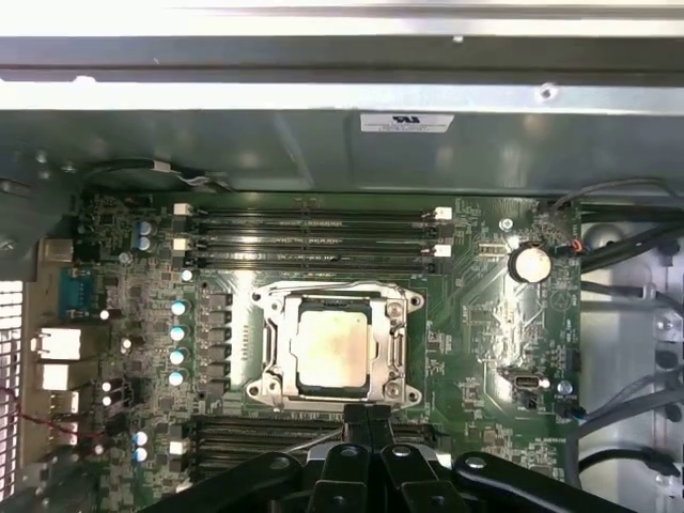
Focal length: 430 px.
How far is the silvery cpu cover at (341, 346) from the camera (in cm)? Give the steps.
Actual size ≈ 8.3 cm
Edge pixels: (263, 344), (406, 348)
Size in pixels = sqrt((406 - 263)^2 + (348 - 344)^2) = 143 px
Depth = focal length * actual size / size in pixels = 430 * 8.3 / 143 = 25.0 cm
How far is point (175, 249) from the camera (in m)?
0.24
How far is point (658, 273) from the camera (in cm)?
25.9
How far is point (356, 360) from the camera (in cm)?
24.2
